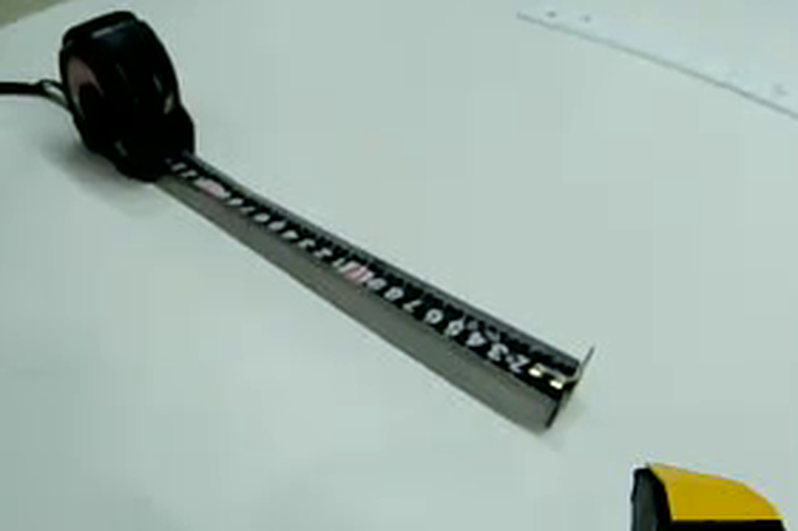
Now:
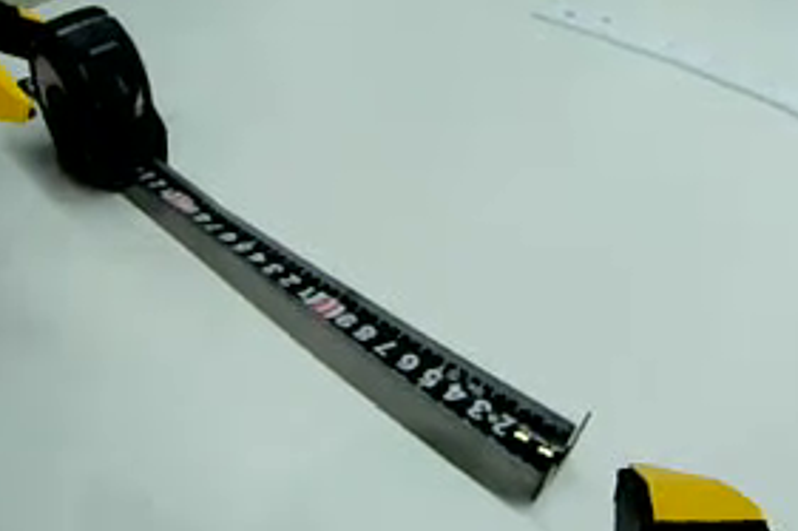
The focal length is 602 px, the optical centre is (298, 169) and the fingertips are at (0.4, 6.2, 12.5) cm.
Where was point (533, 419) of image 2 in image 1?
[544, 358]
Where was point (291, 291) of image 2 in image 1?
[324, 261]
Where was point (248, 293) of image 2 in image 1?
[283, 265]
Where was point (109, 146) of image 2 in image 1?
[139, 141]
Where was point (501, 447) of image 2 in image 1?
[519, 381]
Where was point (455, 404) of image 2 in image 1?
[477, 349]
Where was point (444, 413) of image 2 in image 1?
[467, 356]
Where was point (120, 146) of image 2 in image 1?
[151, 140]
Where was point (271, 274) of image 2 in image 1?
[304, 248]
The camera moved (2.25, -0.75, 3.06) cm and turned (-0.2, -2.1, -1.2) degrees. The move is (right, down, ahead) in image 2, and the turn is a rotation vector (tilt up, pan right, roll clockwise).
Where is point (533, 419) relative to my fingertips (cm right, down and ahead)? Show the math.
In image 1: (544, 358)
Lens distortion: too large to triangulate
Depth by eye: about 16.7 cm
Right of the camera: about 7.3 cm
Down from the camera: about 7.8 cm
From the fingertips = (right, down, depth) - fingertips = (7.3, 7.8, 16.7) - (0.4, 6.2, 12.5) = (6.9, 1.6, 4.2) cm
Would closing now pinch that exact spot? no
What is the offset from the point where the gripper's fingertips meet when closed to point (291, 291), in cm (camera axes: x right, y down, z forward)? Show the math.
In image 1: (324, 261)
Lens distortion: small
Corrected for the turn = (324, 261) rotated by (0.2, 2.1, 1.2) degrees = (344, 260)
Shift in x = 344 - 291 = 53 px
Pixels from centre = 344 - 298 = 46 px
Depth = (focal length * move right - pixels from centre * move ahead) / shift = (602 * 2.25 - 46 * 3.06) / 53 = (1354.5 - 140.76) / 53 = 1213.74 / 53 = 22.9 cm
Right of the camera = (x - centre x) * depth / focal length = (291 - 298) * 22.9 / 602 = -0.3 cm
Down from the camera = (y - centre y) * depth / focal length = (291 - 169) * 22.9 / 602 = 4.6 cm
From the fingertips = (right, down, depth) - fingertips = (-0.3, 4.6, 22.9) - (0.4, 6.2, 12.5) = (-0.7, -1.6, 10.4) cm
Would closing now pinch that exact spot? no
